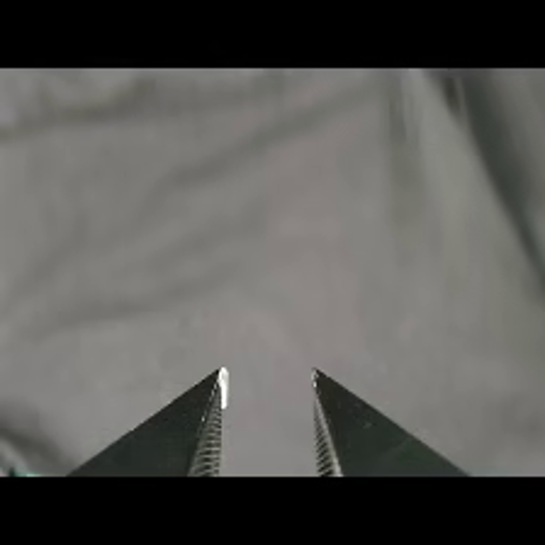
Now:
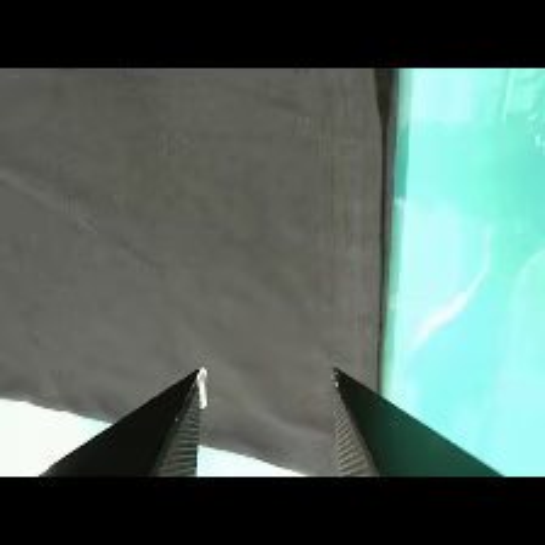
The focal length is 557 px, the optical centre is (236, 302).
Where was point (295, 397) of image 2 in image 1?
out of view
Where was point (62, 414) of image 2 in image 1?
out of view
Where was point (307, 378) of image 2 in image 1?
out of view
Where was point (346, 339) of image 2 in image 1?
out of view
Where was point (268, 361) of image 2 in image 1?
out of view
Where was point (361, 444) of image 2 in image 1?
on the gripper
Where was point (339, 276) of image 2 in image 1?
out of view
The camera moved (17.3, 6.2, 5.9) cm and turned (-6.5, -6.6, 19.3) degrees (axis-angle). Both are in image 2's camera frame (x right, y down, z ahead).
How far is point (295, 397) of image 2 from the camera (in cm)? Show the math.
Same point in image 1: out of view, so can't triangulate
Estimated depth ≈ 31.5 cm
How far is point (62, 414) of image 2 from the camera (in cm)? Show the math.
Same point in image 1: out of view, so can't triangulate
Estimated depth ≈ 39.9 cm
